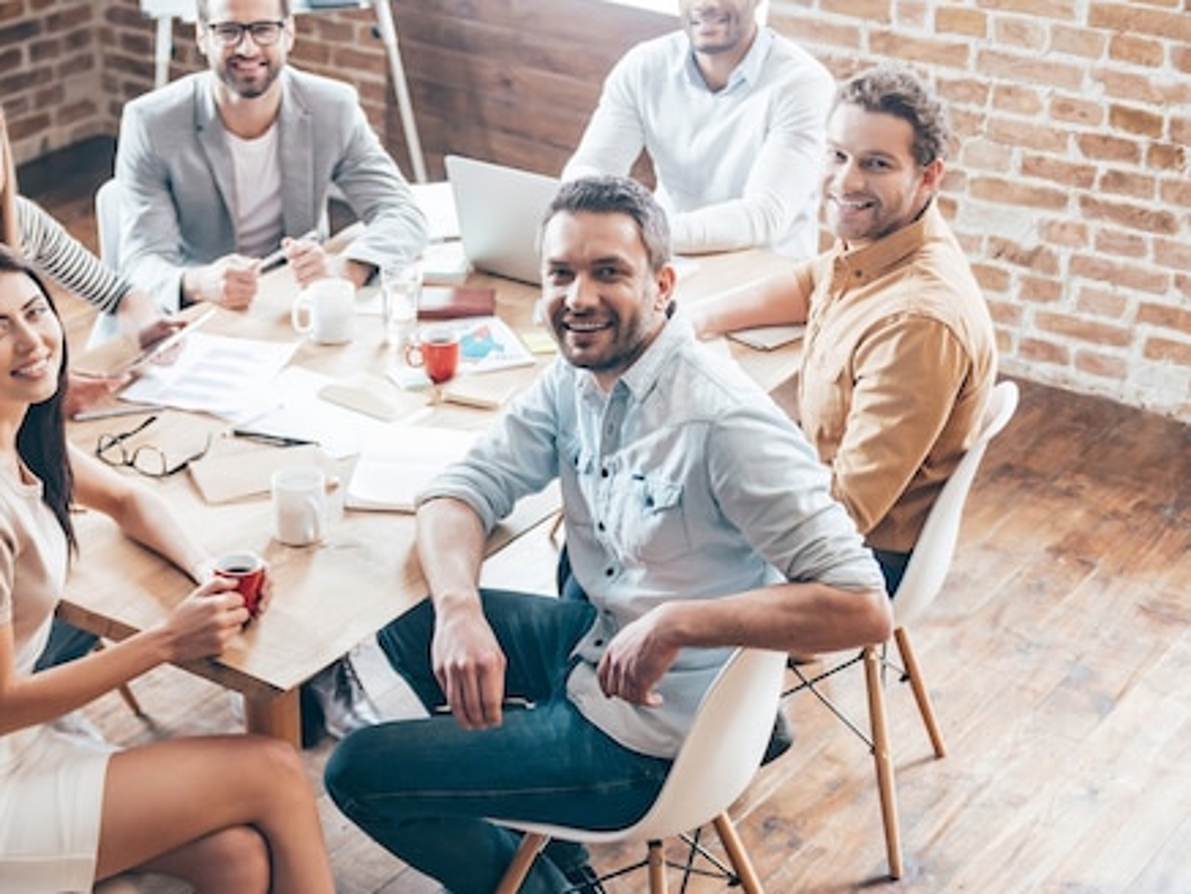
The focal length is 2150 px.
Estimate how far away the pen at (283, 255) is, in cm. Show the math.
Edges: (260, 267), (322, 229)
Actual span parallel to the image plane ≈ 14.0 cm
Span in pixels = sqrt((322 - 260)^2 + (267 - 229)^2) = 73 px
Distance from the camera = focal length * actual span / span in pixels = 2150 * 14.0 / 73 = 412.3 cm
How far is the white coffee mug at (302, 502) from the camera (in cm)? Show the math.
Edges: (298, 466), (298, 548)
Actual span parallel to the image plane ≈ 11.5 cm
Span in pixels = 548 - 466 = 82 px
Distance from the camera = focal length * actual span / span in pixels = 2150 * 11.5 / 82 = 301.5 cm
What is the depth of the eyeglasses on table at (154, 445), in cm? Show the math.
Edges: (103, 461), (202, 420)
Actual span parallel to the image plane ≈ 16.4 cm
Span in pixels = sqrt((202 - 103)^2 + (461 - 420)^2) = 107 px
Distance from the camera = focal length * actual span / span in pixels = 2150 * 16.4 / 107 = 329.5 cm
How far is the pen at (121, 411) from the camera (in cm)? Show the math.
Edges: (70, 417), (160, 407)
Actual span parallel to the image plane ≈ 14.4 cm
Span in pixels = sqrt((160 - 70)^2 + (417 - 407)^2) = 91 px
Distance from the camera = focal length * actual span / span in pixels = 2150 * 14.4 / 91 = 340.2 cm
